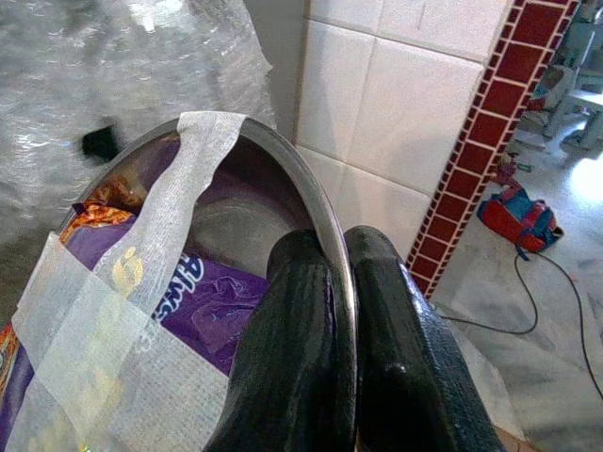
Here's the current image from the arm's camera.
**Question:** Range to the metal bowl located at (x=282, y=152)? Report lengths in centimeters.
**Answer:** 10.5 cm

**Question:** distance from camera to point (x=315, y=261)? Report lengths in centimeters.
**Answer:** 7.6 cm

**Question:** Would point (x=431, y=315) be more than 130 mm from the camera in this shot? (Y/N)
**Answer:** N

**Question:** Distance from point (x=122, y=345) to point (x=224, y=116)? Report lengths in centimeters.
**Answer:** 7.3 cm

